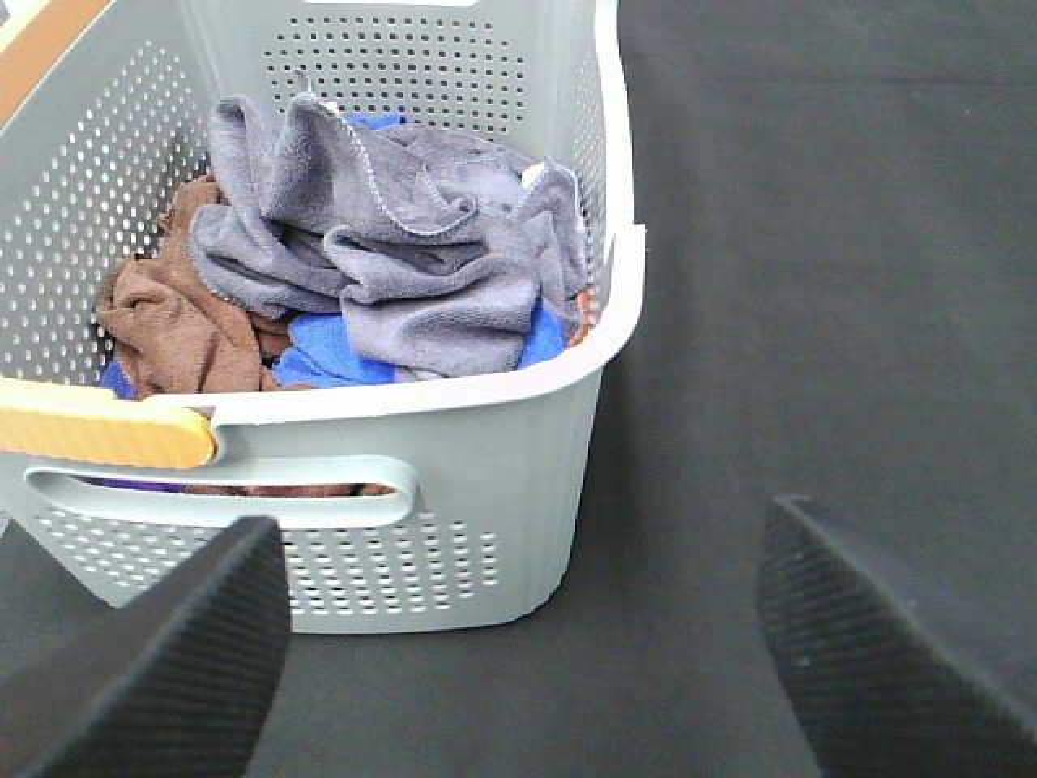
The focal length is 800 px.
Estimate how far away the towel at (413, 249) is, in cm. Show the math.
Real size ~ 19.0 cm
Opposite edges: (230, 204), (581, 291)
Size in the image = sqrt((581 - 230)**2 + (291 - 204)**2) = 362 px
Depth = focal length * real size / size in the image = 800 * 19.0 / 362 = 42.0 cm
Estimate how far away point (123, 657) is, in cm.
7.9
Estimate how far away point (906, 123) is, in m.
0.644
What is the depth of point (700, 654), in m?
0.363
